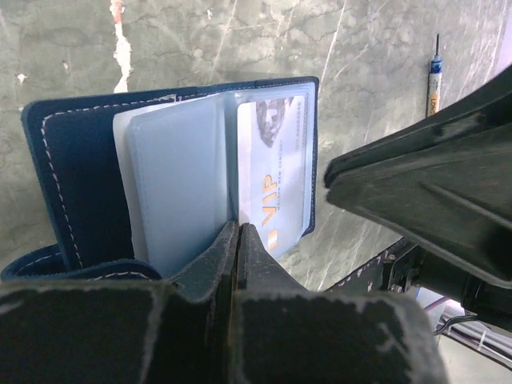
Q: Reading the picture as a north-up map, is the syringe at <433, 80> further south than the white card at <276, 160>?
A: No
Q: If a waterline drawn on the image rose steadily from its bottom edge, which of the syringe at <433, 80> or the white card at <276, 160> would it reach first?
A: The white card
Q: Seen from the camera, does reaching the syringe at <433, 80> from its left put the hand between the white card at <276, 160> and the syringe at <433, 80>?
A: Yes
Q: A stop to keep the syringe at <433, 80> from being shoved away by the gripper should go on which side of the syringe at <433, 80>, left or right, in the camera's view?
A: Right
